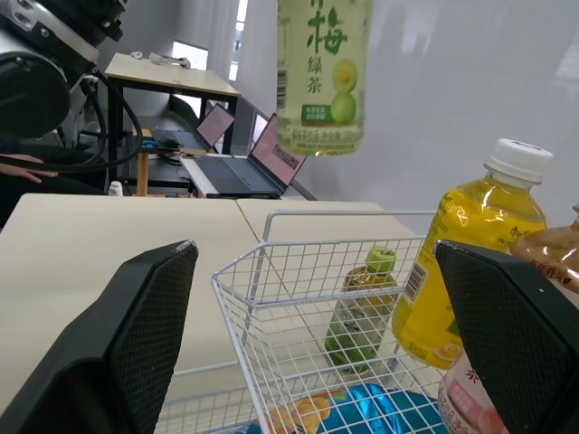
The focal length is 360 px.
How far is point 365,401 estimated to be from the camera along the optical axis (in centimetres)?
24.4

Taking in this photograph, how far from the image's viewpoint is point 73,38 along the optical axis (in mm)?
256

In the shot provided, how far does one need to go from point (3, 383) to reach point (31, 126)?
0.235m

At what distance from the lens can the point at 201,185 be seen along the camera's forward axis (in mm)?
1044

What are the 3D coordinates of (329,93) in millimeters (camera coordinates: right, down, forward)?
(22, -72, 202)

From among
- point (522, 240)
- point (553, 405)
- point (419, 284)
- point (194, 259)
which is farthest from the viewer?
point (419, 284)

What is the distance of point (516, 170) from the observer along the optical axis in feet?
0.601

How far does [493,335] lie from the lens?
0.249 ft

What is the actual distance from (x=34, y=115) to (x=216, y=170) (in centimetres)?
91.8

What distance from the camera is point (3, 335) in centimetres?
35.5

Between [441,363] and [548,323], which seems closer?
[548,323]

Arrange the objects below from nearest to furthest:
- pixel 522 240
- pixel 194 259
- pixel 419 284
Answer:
1. pixel 194 259
2. pixel 522 240
3. pixel 419 284

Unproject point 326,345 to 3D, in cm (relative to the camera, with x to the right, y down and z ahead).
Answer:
(4.0, 14.7, 40.7)

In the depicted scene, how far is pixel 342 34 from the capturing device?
0.192 meters

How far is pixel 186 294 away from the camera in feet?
0.305

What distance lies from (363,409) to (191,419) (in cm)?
16.7

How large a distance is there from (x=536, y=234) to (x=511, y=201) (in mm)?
27

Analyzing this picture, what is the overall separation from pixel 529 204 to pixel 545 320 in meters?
0.156

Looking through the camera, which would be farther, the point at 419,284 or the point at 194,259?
the point at 419,284

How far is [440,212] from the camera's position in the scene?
216mm

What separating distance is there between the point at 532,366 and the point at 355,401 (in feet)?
0.646

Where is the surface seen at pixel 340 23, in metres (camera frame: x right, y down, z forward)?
(0.026, -0.105, 0.189)

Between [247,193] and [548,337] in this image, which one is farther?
[247,193]
